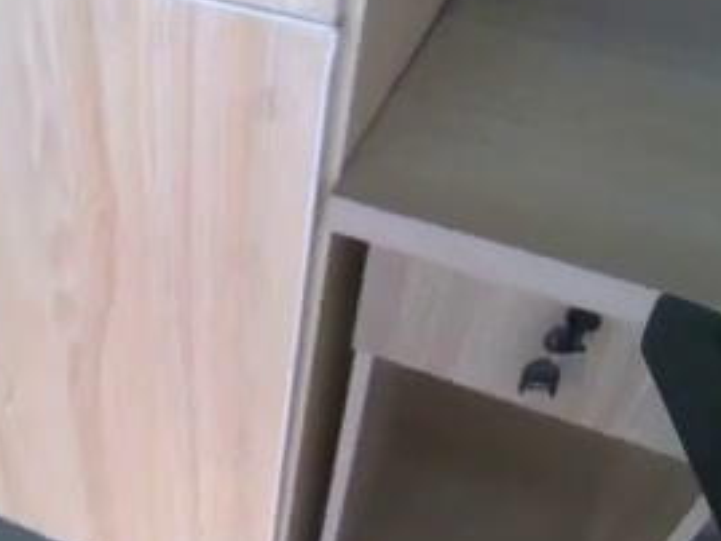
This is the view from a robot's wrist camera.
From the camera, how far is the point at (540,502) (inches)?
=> 40.2
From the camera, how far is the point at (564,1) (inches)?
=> 29.8
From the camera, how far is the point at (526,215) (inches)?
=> 21.8
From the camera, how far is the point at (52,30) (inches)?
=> 20.7
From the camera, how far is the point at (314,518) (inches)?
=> 33.8
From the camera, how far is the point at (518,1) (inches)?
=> 29.4
